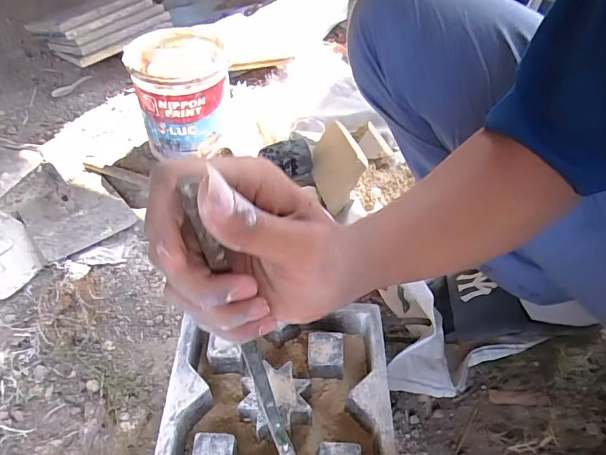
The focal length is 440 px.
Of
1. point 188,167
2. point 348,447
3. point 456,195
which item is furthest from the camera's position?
point 348,447

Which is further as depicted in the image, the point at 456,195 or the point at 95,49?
the point at 95,49

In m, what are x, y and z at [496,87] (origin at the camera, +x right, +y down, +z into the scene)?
(0.189, -0.135, 0.473)

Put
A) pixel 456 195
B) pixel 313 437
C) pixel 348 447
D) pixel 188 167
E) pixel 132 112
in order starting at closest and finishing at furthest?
pixel 188 167, pixel 456 195, pixel 348 447, pixel 313 437, pixel 132 112

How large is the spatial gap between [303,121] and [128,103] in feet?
1.390

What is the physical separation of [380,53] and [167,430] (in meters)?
0.431

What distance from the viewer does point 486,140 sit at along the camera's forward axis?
34.6 cm

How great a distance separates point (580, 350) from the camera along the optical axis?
2.036ft

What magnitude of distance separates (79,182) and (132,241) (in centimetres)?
19.8

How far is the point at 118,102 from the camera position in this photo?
103.4cm

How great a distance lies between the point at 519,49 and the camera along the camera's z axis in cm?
46.2

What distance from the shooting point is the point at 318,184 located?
0.827 m

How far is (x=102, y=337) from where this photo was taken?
2.017 ft

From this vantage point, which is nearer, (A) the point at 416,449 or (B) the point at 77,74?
(A) the point at 416,449

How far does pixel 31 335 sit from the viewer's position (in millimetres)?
594

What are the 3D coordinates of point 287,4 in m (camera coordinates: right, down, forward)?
(-0.057, -0.689, 1.468)

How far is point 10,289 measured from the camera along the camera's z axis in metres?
0.656

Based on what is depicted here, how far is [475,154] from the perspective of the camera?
1.102 feet

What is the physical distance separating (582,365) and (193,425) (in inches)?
20.16

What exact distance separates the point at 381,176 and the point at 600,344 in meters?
0.438

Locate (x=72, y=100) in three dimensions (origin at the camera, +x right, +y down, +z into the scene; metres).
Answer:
(-0.535, -0.288, 1.015)

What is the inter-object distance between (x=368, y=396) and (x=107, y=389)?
35.6 cm

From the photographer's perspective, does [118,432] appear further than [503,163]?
Yes
